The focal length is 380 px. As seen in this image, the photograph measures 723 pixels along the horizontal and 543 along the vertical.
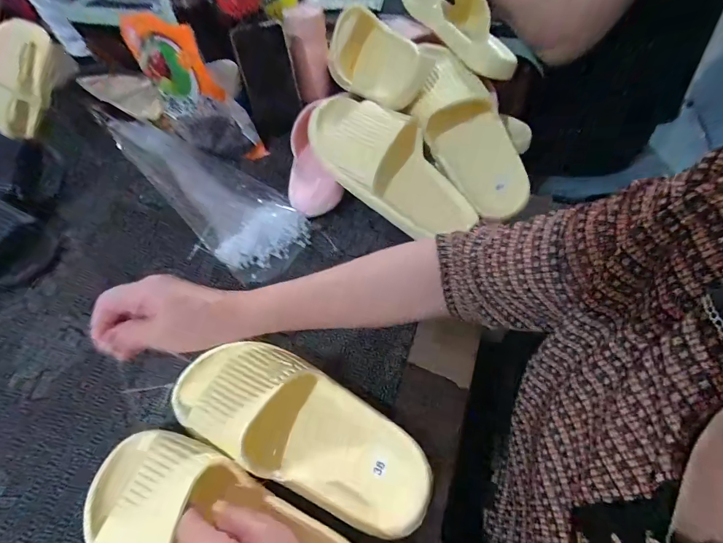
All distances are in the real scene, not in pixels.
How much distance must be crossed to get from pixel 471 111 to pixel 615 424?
0.385 metres

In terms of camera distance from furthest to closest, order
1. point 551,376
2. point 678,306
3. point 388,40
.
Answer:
point 388,40 > point 551,376 > point 678,306

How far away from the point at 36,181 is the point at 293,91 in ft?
1.357

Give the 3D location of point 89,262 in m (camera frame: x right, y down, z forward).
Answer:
(-0.365, -0.013, 0.507)

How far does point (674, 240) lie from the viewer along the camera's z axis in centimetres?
20.9

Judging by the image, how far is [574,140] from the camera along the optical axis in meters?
0.746

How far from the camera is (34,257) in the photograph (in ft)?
1.662

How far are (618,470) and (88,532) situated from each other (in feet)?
1.269

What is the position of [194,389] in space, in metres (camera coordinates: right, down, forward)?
(-0.165, 0.115, 0.379)

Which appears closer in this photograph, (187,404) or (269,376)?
(269,376)

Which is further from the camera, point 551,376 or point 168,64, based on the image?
point 168,64

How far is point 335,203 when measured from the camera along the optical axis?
50.0 centimetres

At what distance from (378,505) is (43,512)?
29.8 centimetres

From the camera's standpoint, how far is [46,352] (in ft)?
1.438

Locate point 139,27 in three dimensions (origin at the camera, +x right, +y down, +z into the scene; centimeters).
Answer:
(-30.2, -33.1, 49.6)

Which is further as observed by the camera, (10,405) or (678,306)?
(10,405)

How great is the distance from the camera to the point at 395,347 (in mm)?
392

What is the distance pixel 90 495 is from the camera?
1.084 ft

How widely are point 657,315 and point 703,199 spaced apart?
0.067 meters

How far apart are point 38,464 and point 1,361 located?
0.147 meters

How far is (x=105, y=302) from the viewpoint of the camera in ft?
1.012

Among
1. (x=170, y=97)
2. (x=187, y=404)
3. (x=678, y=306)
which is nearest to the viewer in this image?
(x=678, y=306)

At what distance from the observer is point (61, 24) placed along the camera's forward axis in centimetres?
105.5
